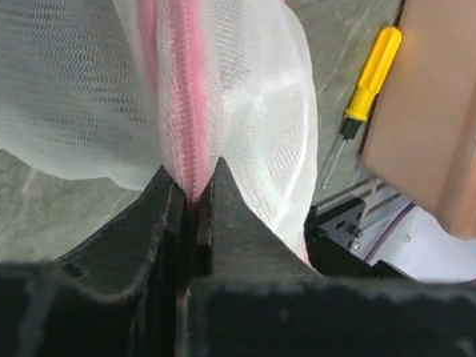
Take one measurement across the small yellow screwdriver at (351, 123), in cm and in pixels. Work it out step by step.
Actual size ≈ 15.2 cm
Endpoints: (322, 188), (395, 27)
Size in the image = sqrt((395 - 322)^2 + (188 - 27)^2) = 177 px
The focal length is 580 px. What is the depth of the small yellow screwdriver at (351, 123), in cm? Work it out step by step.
Distance from the camera = focal length * actual size / size in the image = 580 * 15.2 / 177 = 49.8 cm
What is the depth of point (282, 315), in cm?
3.3
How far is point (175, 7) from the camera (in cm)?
13.2
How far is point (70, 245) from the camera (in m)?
0.316
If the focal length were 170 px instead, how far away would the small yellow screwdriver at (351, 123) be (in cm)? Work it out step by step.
Distance from the camera = focal length * actual size / size in the image = 170 * 15.2 / 177 = 14.6 cm
